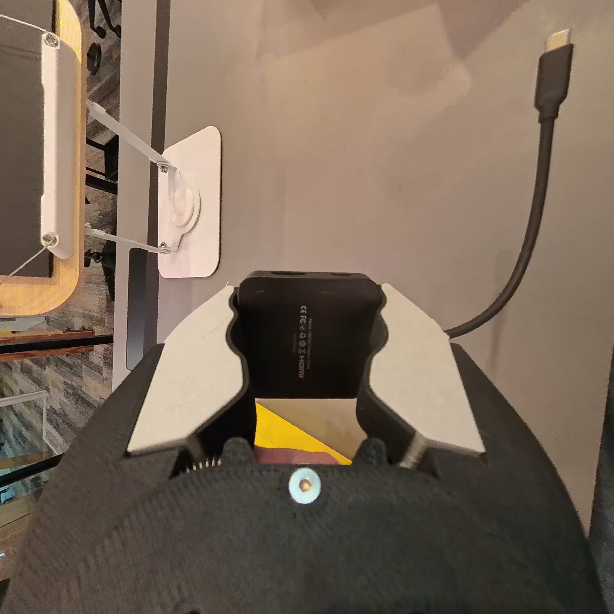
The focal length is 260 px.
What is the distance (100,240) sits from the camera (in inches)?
88.87

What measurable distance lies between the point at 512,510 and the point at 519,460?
0.012 meters

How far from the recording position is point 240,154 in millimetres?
361

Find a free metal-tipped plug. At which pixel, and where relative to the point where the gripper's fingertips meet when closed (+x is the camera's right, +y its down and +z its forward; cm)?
(556, 66), offset (10.3, -8.9, -3.6)

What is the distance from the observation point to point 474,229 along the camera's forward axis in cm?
21.5

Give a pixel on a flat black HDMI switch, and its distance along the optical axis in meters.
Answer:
(309, 335), 0.115 meters

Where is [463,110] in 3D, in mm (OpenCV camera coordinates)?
(132, -167, 218)

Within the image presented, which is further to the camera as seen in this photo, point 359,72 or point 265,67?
point 265,67

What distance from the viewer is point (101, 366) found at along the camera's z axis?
2.256 meters

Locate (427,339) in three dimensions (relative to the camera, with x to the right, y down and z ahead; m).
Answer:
(0.042, 0.011, 0.090)

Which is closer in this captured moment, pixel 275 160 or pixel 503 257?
pixel 503 257

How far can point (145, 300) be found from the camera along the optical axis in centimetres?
50.4

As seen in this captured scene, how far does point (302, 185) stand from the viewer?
0.306 meters

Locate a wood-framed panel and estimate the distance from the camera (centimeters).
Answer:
[40,166], 25.8 centimeters

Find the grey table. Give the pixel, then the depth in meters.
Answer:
(365, 149), 0.264 meters

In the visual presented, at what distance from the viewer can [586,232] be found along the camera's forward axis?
0.179 meters

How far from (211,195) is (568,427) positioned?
46.5cm

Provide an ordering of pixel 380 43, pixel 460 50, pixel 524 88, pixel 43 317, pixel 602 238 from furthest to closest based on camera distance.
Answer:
pixel 43 317 → pixel 380 43 → pixel 460 50 → pixel 524 88 → pixel 602 238

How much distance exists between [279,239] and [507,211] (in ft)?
0.753

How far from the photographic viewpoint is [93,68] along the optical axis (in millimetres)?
2256

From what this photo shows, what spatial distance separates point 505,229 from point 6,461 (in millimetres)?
4747
